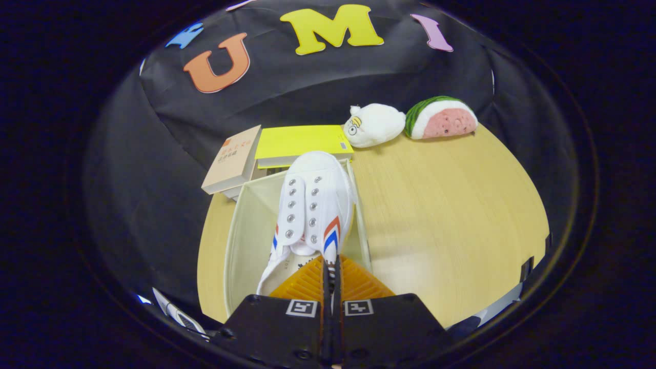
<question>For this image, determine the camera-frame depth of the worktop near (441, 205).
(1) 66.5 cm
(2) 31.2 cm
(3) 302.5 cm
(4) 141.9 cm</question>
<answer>(2)</answer>
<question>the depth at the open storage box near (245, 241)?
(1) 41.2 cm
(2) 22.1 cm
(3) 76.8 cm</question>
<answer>(2)</answer>
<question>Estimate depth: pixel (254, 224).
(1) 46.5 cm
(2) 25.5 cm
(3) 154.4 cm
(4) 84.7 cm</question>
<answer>(2)</answer>
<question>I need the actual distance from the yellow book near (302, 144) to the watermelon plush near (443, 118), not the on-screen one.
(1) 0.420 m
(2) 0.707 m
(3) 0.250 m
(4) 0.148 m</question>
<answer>(1)</answer>
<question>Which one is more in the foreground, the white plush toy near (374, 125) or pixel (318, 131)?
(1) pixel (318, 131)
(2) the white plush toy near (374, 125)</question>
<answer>(2)</answer>
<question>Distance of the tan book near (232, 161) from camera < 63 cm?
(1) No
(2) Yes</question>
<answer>(2)</answer>
